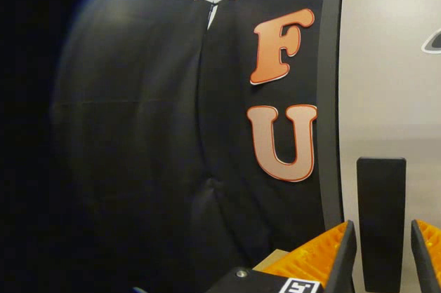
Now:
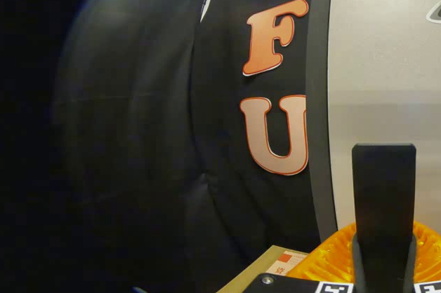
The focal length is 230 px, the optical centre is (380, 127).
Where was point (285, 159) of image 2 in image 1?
[291, 166]
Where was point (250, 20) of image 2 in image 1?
[257, 29]
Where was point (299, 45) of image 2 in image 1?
[305, 55]
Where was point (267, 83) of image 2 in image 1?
[273, 92]
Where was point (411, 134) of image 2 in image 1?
[407, 150]
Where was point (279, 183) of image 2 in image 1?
[284, 189]
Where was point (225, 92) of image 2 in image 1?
[232, 100]
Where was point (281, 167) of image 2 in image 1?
[286, 173]
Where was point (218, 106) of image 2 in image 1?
[225, 112]
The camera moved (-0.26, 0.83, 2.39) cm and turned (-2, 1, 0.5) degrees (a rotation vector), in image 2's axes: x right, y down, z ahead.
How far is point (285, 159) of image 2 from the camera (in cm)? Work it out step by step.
Same point in image 1: (291, 166)
Lens distortion: too large to triangulate
Depth by eye ≈ 69.1 cm
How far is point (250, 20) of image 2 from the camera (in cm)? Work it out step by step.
Same point in image 1: (257, 29)
Lens distortion: too large to triangulate
Depth by eye ≈ 69.8 cm
